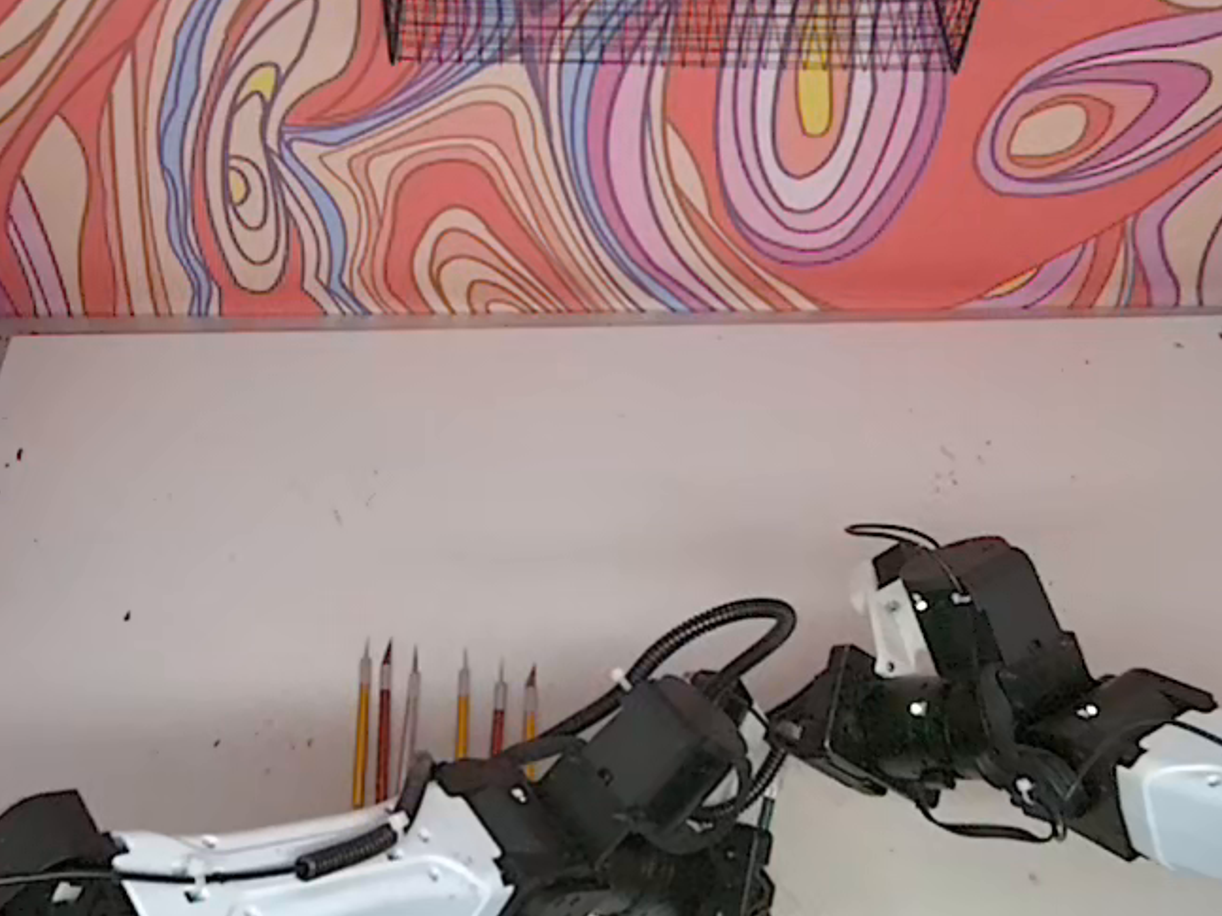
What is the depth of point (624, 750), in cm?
66.8
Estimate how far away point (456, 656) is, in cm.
101.4
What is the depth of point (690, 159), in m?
1.146
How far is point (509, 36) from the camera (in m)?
1.061
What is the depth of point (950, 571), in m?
0.695
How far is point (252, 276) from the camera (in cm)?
122.8
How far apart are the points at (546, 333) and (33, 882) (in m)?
0.847
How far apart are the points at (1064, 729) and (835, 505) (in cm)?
46.4
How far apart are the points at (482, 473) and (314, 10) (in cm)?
37.8
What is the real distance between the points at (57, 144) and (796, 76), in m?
0.595
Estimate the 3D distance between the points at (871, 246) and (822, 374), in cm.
12.1
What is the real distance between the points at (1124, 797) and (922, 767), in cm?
14.9
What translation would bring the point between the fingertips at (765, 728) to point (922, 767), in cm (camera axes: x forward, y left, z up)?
-11.9, -6.8, 0.2
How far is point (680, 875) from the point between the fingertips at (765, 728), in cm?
16.7
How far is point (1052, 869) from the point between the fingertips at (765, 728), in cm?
22.6
